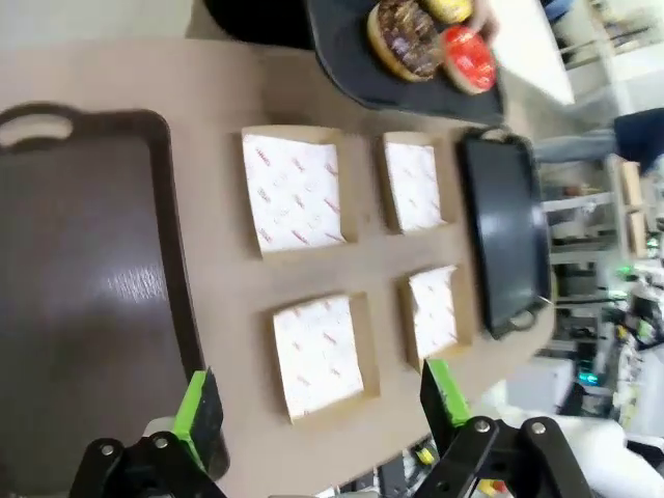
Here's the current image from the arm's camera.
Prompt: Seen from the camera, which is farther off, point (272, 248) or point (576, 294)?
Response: Point (576, 294) is more distant.

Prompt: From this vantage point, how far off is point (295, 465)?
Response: Looks like 420 millimeters.

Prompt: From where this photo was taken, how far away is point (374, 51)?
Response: 317 millimeters or so.

